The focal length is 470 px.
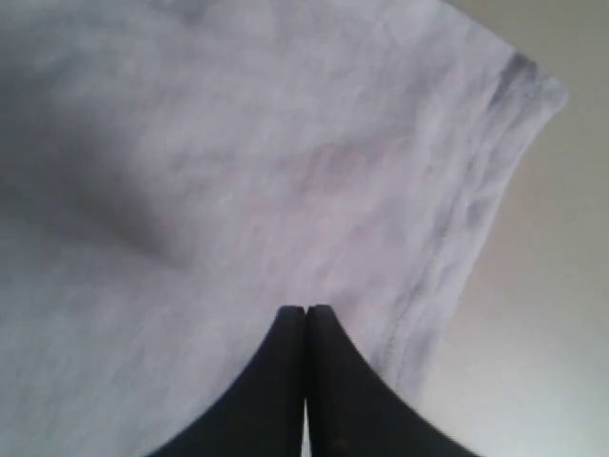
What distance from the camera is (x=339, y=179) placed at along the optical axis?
0.532 ft

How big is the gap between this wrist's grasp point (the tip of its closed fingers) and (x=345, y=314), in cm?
4.7

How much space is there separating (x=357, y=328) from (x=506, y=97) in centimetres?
11.0

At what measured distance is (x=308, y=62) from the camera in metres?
0.158

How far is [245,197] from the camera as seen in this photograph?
0.150 meters

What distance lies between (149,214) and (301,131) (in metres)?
0.055

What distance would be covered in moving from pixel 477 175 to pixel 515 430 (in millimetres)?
109

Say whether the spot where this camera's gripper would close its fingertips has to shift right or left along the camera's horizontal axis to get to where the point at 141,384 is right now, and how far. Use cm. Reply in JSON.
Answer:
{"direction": "left", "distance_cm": 4.9}

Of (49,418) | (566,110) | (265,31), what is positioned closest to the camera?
(49,418)

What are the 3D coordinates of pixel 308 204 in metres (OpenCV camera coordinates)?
(0.002, -0.002, 0.158)

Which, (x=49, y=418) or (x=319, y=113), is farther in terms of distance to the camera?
(x=319, y=113)

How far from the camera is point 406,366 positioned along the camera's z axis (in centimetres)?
17.6

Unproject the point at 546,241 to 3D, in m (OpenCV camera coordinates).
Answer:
(0.103, 0.013, 0.201)

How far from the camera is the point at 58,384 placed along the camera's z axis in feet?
0.430

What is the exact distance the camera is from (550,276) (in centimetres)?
20.3

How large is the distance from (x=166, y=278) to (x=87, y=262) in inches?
0.87

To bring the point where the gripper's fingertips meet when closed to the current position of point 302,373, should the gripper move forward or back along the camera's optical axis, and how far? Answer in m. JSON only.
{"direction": "back", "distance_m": 0.028}

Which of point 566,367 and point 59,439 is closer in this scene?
point 59,439

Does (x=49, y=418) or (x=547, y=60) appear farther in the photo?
(x=547, y=60)

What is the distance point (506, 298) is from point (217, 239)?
12.3 centimetres

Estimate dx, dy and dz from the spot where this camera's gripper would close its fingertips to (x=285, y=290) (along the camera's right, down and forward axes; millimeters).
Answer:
(-7, -7, 36)

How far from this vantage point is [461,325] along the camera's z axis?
0.607 feet

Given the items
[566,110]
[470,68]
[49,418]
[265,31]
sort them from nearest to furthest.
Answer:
[49,418], [265,31], [470,68], [566,110]

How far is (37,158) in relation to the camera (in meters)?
0.127

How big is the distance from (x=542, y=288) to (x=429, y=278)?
5.9 cm

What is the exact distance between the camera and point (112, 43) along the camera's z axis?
0.438 feet

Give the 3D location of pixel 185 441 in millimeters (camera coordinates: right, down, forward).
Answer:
(-16, 31, 64)
